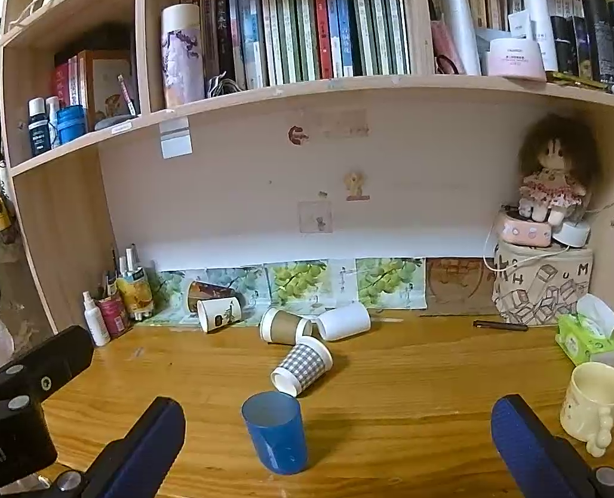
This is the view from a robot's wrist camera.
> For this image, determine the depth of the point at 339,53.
about 0.548 m
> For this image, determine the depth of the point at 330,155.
about 0.750 m
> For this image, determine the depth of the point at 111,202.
about 0.879 m
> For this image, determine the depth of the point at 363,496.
about 0.354 m
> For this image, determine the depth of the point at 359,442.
about 0.439 m
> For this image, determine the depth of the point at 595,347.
about 0.437 m
